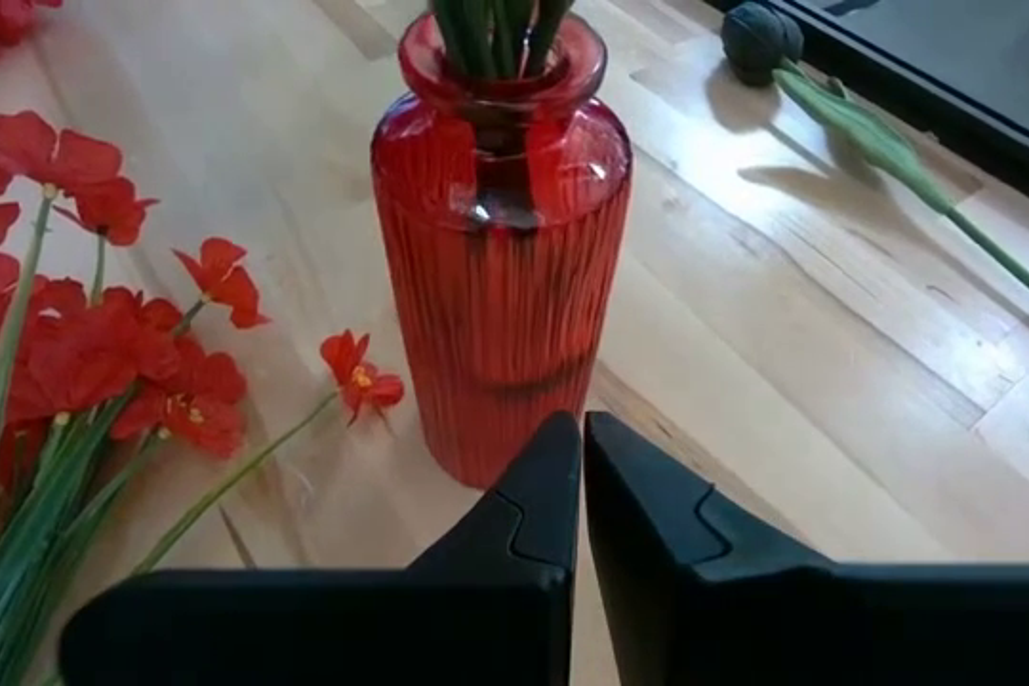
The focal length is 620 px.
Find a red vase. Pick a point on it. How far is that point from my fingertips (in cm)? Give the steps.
Where the fingertips would meet: pixel (593, 442), depth: about 10.9 cm
Red vase: pixel (502, 153), depth: about 10.4 cm
Forward = object depth - fingertip depth = 10.4 - 10.9 = -0.5 cm
Right of the fingertips: about -1.6 cm
Down from the fingertips: about -4.9 cm
Total distance = sqrt(forward^2 + right^2 + down^2) = sqrt((-0.5)^2 + (-1.6)^2 + (-4.9)^2) = 5.2 cm
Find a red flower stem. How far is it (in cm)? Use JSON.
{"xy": [256, 460], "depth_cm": 19.3}
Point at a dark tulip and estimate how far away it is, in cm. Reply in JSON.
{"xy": [763, 39], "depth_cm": 31.4}
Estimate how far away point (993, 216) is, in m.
0.280
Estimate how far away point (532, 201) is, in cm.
10.8
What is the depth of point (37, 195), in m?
0.258
